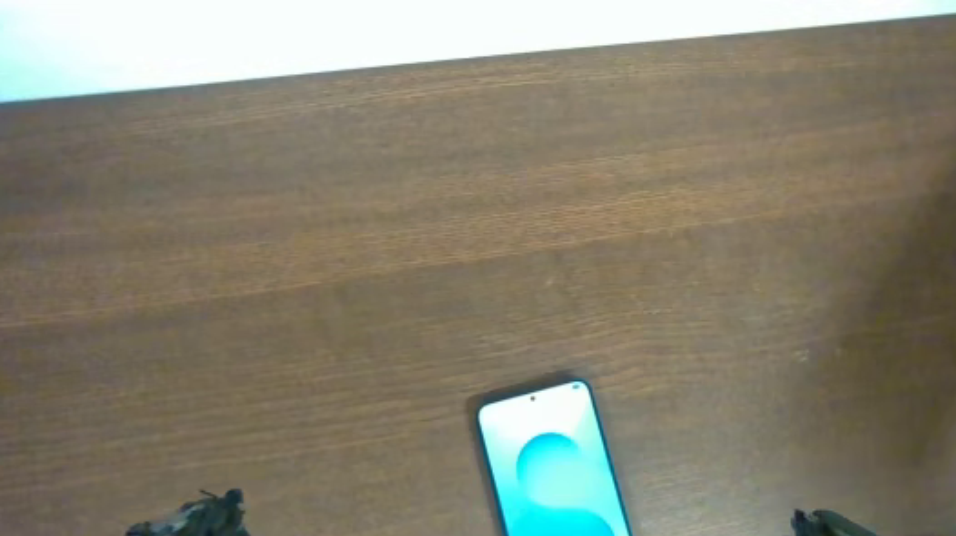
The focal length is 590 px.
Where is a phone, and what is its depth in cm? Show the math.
Location: (553, 478)
Edges: (505, 535), (621, 503)
Apparent size = √((621 − 505)² + (535 − 503)²) = 120 px
Actual size ≈ 7.4 cm
Distance from the camera = focal length × actual size / apparent size = 590 × 7.4 / 120 = 36.4 cm
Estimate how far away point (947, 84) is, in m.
0.466
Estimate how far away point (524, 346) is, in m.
0.388
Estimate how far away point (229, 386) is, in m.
0.362
